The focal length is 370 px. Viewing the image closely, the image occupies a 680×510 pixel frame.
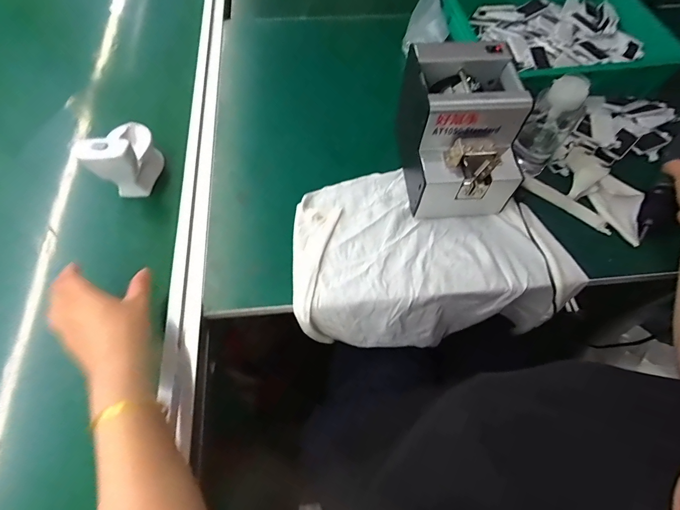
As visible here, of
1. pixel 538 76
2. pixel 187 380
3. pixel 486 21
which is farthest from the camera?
pixel 486 21

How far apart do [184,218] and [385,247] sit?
0.920 ft

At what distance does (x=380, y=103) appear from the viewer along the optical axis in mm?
867

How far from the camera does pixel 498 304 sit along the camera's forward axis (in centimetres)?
51.1

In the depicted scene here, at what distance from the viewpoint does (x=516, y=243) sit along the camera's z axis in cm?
49.7

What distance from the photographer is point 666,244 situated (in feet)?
1.688

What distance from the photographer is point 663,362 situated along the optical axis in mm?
792

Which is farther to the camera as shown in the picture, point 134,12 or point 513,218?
point 134,12

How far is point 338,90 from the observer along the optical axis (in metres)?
0.873

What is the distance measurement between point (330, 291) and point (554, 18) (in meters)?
0.683

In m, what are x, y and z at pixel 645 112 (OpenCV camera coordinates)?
(0.499, -0.233, 0.602)

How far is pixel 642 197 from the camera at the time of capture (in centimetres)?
50.6

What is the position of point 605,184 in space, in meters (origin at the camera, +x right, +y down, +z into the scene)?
(0.374, -0.099, 0.519)

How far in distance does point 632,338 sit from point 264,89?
1067 millimetres

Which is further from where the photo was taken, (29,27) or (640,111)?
(29,27)

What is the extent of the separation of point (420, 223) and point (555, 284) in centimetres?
19.1

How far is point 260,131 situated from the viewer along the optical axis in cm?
101.7

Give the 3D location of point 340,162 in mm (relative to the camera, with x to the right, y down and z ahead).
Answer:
(2, -269, 1071)

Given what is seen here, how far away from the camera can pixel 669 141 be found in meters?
0.574

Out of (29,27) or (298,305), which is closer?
(298,305)

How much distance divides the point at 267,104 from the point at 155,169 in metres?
0.489

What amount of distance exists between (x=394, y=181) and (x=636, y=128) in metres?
0.418

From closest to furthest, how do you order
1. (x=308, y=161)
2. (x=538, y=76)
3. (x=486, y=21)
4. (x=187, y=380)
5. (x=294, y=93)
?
(x=187, y=380)
(x=538, y=76)
(x=486, y=21)
(x=294, y=93)
(x=308, y=161)
